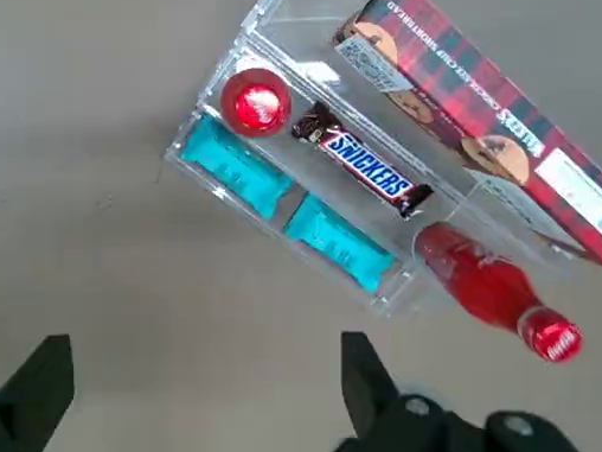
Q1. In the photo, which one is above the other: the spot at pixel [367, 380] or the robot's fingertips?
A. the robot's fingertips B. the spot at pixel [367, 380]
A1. A.

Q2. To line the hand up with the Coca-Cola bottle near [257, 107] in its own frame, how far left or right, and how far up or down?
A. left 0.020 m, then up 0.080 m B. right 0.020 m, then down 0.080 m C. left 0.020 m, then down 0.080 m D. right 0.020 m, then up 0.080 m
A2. D.

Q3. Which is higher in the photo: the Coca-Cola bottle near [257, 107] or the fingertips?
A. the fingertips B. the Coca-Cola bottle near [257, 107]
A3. B.

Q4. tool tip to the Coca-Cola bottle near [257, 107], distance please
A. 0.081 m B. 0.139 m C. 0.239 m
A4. B.

